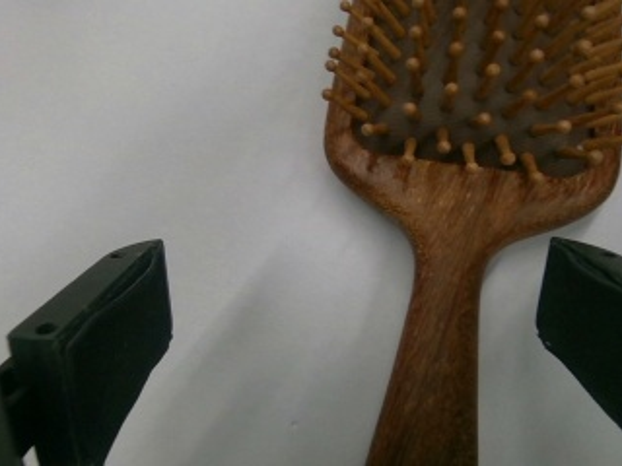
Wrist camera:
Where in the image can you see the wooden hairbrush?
x=469, y=195
